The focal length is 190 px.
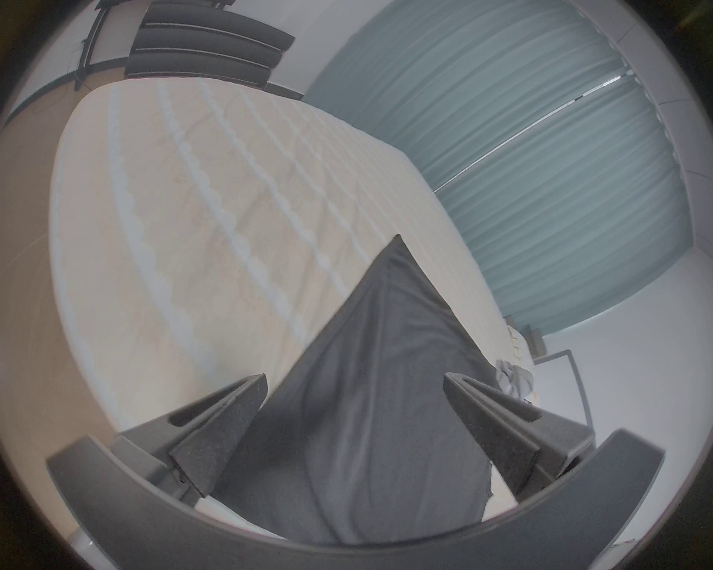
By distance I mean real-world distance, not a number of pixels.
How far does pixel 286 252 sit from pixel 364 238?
0.483 feet

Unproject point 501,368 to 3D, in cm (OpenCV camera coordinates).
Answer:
(55.0, 31.4, 58.6)

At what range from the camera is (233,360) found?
0.395 ft

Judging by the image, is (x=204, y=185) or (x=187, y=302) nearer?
(x=187, y=302)

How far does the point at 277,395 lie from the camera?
0.128 m

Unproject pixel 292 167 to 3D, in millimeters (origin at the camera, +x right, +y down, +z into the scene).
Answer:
(-94, -176, 252)

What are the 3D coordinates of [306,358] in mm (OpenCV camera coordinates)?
(-42, 64, 159)

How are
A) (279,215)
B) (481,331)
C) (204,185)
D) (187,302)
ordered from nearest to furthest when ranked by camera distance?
1. (187,302)
2. (204,185)
3. (279,215)
4. (481,331)

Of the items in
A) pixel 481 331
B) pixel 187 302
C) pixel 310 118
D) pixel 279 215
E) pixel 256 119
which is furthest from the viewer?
pixel 481 331

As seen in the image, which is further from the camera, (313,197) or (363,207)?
(363,207)

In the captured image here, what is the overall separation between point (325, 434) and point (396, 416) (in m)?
0.099

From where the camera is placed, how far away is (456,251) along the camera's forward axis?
31.54 inches

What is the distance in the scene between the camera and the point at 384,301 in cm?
26.2

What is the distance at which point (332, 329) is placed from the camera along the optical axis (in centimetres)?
18.9

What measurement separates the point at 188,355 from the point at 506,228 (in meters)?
1.788

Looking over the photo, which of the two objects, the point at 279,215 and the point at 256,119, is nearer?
the point at 279,215

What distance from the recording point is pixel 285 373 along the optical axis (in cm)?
14.3

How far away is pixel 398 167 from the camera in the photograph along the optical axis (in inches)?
29.75

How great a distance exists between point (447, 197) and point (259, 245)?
62.32 inches

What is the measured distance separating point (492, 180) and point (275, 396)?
171.7 centimetres

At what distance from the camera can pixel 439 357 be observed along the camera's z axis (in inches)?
12.04

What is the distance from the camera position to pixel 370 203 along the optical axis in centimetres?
37.1

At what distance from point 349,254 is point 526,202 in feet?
5.352
